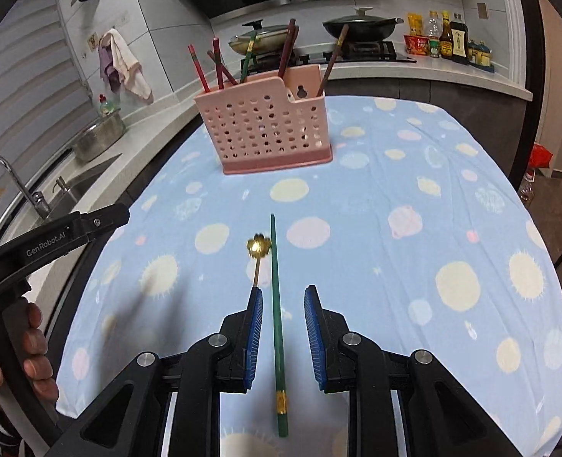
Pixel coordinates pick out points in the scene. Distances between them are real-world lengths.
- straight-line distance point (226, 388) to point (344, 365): 4.0 centimeters
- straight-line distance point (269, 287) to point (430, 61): 107.2 centimeters
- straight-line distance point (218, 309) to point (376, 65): 81.3 centimeters
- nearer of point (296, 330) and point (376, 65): point (296, 330)
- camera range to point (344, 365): 6.7 centimeters
